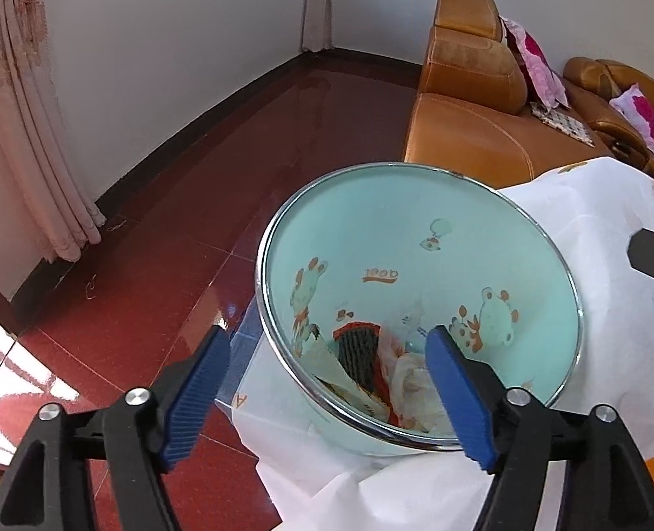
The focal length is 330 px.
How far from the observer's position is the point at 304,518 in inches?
8.94

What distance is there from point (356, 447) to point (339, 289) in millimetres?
157

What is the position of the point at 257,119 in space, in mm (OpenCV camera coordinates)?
(-361, -752, 1580)

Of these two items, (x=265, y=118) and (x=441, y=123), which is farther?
(x=265, y=118)

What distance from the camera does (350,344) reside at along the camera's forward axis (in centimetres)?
34.3

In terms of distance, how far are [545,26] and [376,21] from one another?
52.72 inches

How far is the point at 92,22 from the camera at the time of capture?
1.892 ft

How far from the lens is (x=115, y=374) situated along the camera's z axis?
67.5 cm

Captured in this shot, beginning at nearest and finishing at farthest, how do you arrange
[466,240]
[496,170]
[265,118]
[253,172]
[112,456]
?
[112,456], [466,240], [496,170], [253,172], [265,118]

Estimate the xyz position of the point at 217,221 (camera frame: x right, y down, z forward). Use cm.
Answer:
(-36.6, -14.5, 106.3)

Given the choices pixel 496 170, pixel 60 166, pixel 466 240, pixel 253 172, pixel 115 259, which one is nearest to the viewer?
pixel 466 240

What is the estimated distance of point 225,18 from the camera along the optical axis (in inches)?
45.76

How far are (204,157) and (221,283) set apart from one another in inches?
26.93

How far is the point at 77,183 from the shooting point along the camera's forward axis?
0.668 metres

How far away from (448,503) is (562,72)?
2938mm

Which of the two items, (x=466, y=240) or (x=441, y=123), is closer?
(x=466, y=240)

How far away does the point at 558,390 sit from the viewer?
0.143 meters

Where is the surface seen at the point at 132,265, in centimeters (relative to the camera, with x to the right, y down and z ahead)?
(-59.2, 0.7, 89.2)

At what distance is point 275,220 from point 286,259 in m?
0.027

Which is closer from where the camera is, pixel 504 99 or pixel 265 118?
pixel 504 99

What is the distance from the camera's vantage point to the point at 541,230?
227 millimetres

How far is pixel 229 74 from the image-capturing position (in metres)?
1.410

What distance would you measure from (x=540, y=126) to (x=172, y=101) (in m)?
1.440
